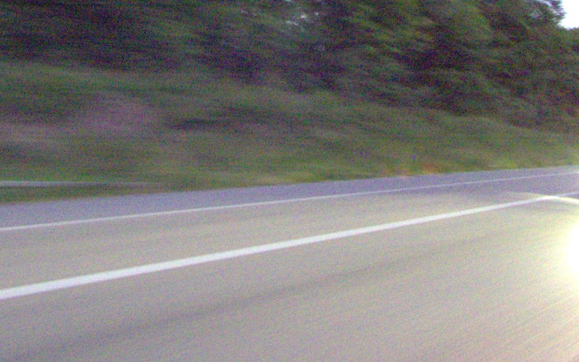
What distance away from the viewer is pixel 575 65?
6090 cm

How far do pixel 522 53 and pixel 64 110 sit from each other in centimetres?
4324

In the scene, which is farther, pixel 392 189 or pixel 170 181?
pixel 392 189

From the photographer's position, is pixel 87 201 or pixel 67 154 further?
pixel 67 154

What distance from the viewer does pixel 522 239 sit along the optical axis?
889cm

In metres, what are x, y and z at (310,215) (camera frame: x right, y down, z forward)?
(0.36, 0.63, 10.83)

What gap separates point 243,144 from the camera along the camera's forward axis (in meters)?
20.2

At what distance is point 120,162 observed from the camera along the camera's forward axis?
605 inches

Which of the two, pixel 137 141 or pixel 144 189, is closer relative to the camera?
pixel 144 189

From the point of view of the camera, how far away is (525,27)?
2297 inches

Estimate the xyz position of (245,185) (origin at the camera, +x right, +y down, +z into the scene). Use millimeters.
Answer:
(-1363, 121, 17085)

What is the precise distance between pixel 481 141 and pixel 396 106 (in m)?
5.18

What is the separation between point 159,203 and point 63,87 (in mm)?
6318

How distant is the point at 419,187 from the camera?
58.6 ft

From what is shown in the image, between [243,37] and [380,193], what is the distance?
15.0 meters

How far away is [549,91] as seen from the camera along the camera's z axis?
229 ft

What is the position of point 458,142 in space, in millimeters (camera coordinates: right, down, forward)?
(9213, -2143, 32631)

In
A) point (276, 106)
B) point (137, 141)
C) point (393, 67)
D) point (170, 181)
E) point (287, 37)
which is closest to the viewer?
point (170, 181)

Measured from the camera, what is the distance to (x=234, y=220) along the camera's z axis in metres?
9.99

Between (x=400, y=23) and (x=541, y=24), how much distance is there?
27.3 meters

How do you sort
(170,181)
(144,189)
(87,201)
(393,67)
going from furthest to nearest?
(393,67), (170,181), (144,189), (87,201)

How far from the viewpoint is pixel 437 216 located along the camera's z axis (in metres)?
11.3

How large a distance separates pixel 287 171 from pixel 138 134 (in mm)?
5257
